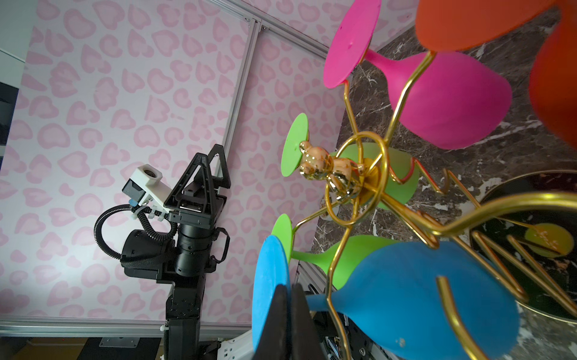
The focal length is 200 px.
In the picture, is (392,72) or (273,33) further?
(273,33)

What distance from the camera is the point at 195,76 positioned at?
66.8cm

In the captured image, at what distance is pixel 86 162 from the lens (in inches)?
23.76

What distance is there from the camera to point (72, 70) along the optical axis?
57.7cm

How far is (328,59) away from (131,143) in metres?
0.68

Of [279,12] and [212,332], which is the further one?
[212,332]

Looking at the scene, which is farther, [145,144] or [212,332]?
[212,332]

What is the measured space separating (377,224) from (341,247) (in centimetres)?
39.4

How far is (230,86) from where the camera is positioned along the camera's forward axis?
701mm

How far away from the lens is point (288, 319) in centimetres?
7.9

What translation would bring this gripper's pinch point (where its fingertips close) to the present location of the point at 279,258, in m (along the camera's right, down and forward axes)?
(-0.003, -0.013, 0.011)

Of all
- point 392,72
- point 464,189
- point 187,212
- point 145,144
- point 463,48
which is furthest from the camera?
point 145,144

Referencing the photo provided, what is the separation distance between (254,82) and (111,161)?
515 millimetres

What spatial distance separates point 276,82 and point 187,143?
378 millimetres

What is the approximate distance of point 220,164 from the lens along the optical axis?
0.39m

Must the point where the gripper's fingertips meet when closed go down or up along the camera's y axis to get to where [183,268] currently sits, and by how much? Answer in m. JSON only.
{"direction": "down", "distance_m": 0.082}

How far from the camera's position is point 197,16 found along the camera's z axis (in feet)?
2.14

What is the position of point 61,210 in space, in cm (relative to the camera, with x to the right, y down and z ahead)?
(-66.8, 8.0, 59.5)

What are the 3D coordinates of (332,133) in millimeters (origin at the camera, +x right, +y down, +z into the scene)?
(190, -184, 832)

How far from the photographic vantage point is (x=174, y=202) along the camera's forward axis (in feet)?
0.90

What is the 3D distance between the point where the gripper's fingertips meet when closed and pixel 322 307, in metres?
0.04

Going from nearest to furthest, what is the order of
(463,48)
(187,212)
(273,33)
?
(463,48), (187,212), (273,33)

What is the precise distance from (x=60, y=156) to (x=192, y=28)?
537mm

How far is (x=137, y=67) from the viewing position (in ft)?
2.04

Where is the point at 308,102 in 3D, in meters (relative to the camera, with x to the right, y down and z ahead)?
(0.086, -0.288, 0.793)

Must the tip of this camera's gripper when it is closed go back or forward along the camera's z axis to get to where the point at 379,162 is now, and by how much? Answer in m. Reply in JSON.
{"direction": "forward", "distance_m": 0.043}

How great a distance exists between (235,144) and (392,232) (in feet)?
1.82
